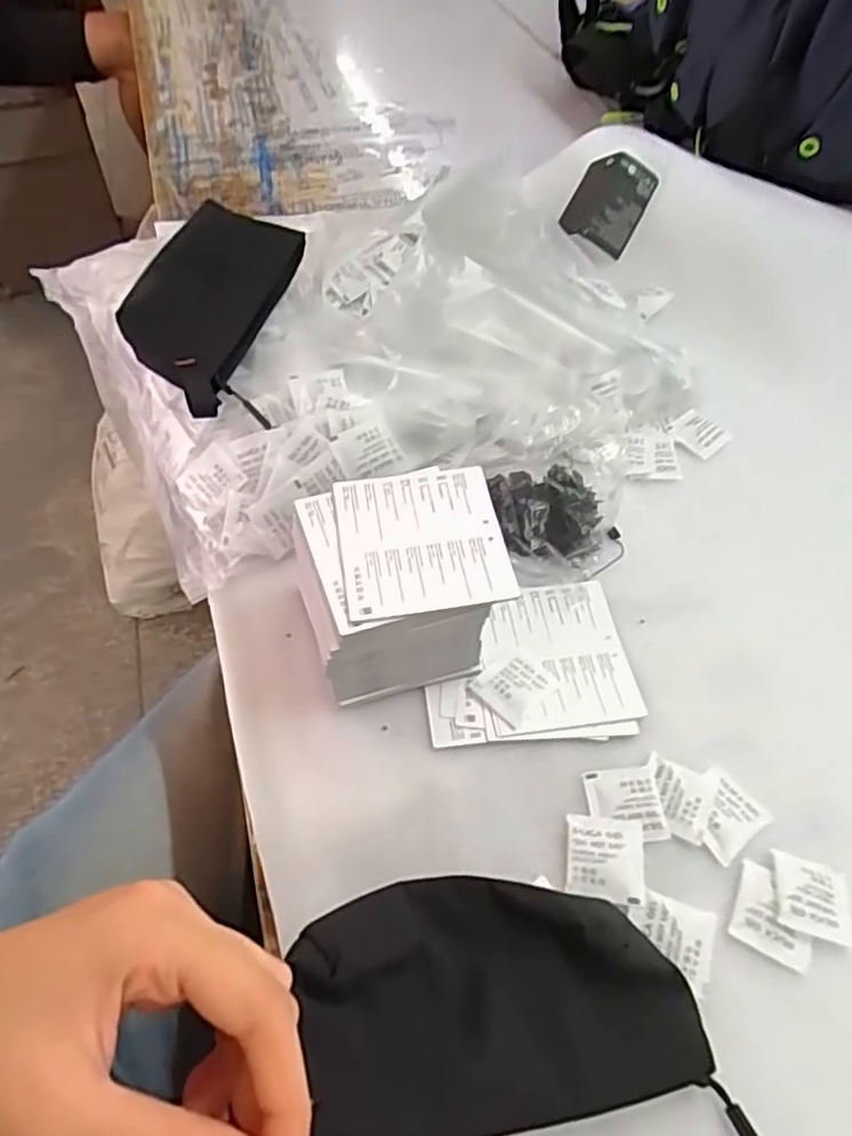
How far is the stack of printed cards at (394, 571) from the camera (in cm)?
43.4
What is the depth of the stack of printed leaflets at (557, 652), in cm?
45.0
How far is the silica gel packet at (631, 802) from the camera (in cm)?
39.7
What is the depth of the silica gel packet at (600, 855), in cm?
37.9
